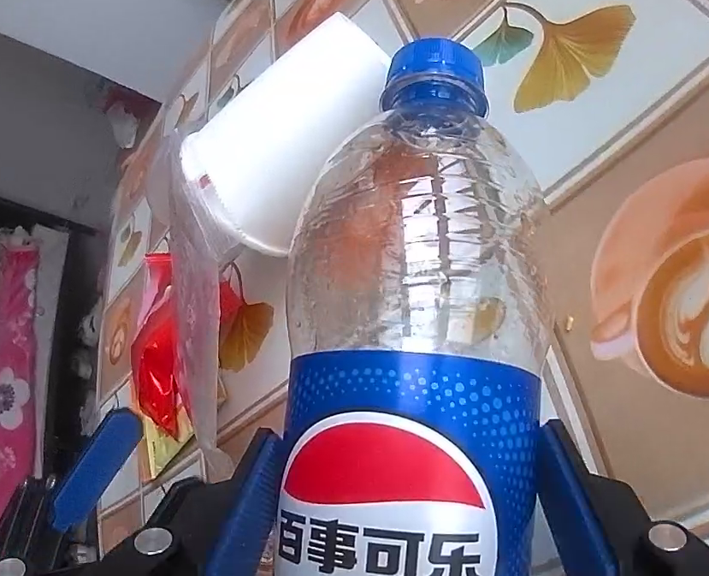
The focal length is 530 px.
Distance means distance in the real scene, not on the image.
Determine the distance from the spot at (412, 228) to the spot at (524, 446). Answer: about 44 millimeters
Is the spot at (189, 440) nearer than 100 millimeters to the camera or not? (yes/no) Answer: no
The spot at (411, 80) — depth? Answer: about 130 millimeters
Compute the depth of the spot at (342, 56) in camera coordinates. Answer: about 171 millimeters
hey which is further back, the spot at (8, 397) or the spot at (524, 446) Answer: the spot at (8, 397)
